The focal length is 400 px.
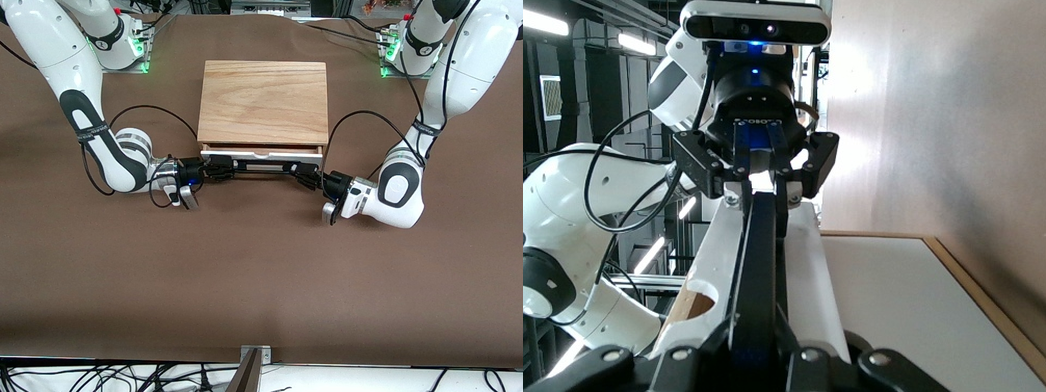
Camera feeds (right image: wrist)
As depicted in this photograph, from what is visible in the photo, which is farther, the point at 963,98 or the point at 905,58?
the point at 905,58

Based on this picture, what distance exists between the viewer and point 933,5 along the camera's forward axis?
0.363m

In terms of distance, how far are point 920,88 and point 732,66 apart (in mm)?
209

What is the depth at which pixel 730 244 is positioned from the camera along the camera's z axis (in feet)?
0.739

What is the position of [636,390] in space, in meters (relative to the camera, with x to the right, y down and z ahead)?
(-0.038, 0.050, 0.105)

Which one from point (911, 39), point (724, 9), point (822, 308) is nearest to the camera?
point (822, 308)

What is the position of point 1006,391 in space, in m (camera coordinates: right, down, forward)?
(0.100, 0.088, 0.182)

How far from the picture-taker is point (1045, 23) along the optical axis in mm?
205

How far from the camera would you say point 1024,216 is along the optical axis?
0.740 feet

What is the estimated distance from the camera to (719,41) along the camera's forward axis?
279 mm

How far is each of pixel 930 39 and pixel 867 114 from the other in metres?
0.278

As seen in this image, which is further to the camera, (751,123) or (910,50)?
(910,50)

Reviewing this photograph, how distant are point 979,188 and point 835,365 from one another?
0.681ft

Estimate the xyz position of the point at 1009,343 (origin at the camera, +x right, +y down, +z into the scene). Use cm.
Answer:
(12.0, 7.9, 21.5)

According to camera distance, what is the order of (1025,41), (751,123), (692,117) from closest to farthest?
(1025,41) → (751,123) → (692,117)

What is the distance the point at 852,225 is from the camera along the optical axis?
0.772 meters

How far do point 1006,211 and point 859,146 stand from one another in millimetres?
486

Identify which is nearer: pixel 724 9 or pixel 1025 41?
pixel 1025 41

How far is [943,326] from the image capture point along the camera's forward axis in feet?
0.751

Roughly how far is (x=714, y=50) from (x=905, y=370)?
0.246 m

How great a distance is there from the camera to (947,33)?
33.3 centimetres

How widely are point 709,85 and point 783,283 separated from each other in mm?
181

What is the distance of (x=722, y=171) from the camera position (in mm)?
240
